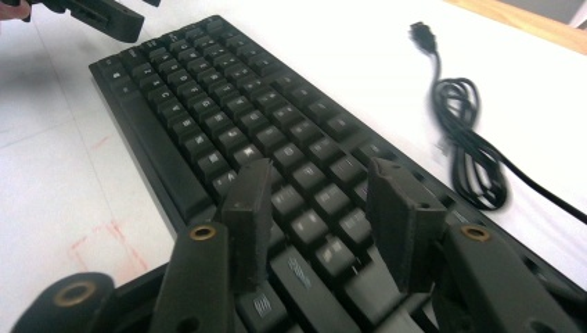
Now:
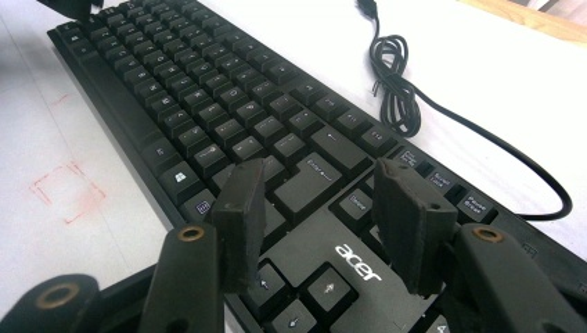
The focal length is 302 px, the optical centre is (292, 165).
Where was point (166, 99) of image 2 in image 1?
[214, 155]
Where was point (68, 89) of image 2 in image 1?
[108, 131]
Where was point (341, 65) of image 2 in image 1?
[400, 111]
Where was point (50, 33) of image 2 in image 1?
[92, 68]
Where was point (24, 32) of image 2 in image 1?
[66, 64]
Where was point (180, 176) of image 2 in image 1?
hidden
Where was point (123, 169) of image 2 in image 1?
[166, 234]
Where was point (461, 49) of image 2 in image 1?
[536, 92]
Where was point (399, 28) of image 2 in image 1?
[461, 65]
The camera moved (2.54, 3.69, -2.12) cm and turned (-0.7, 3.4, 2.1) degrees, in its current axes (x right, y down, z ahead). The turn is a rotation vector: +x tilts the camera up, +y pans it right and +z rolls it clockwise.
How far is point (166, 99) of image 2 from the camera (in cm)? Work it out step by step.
Match in image 1: (214, 155)
Lens distortion: small
With the camera's turn undone = (214, 155) rotated by (0.7, -3.4, -2.1) degrees = (194, 154)
Disparity in y = 154 − 99 = 55 px
Pixels from centre = 154 − 165 = -11 px
Depth = (focal length × move down − pixels from centre × move ahead) ÷ disparity = (302 × 3.69 − (-11) × (-2.12)) ÷ 55 = (1114.38 − 23.32) ÷ 55 = 1091.06 ÷ 55 = 19.8 cm
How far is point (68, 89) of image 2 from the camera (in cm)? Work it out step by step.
Match in image 1: (108, 131)
Lens distortion: small
With the camera's turn undone = (108, 131) rotated by (0.7, -3.4, -2.1) degrees = (81, 133)
Disparity in y = 133 − 89 = 44 px
Pixels from centre = 133 − 165 = -32 px
Depth = (focal length × move down − pixels from centre × move ahead) ÷ disparity = (302 × 3.69 − (-32) × (-2.12)) ÷ 44 = (1114.38 − 67.84) ÷ 44 = 1046.54 ÷ 44 = 23.8 cm
